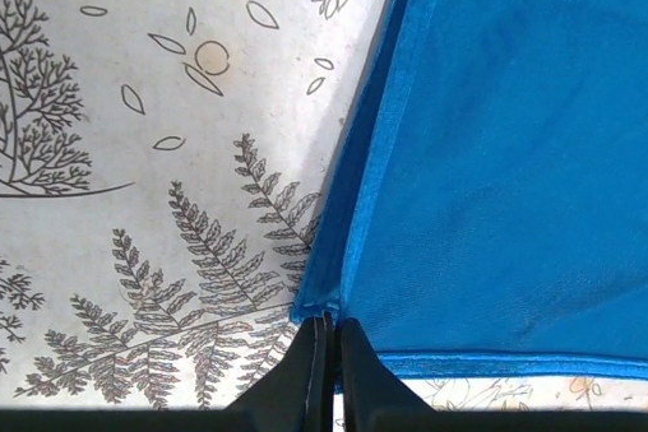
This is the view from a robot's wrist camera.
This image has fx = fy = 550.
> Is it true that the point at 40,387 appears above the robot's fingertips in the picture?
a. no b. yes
a
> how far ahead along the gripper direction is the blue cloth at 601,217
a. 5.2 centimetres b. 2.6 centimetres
a
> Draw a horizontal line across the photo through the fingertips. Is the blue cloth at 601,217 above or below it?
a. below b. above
b
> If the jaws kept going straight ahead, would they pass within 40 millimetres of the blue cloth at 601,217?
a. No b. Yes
a
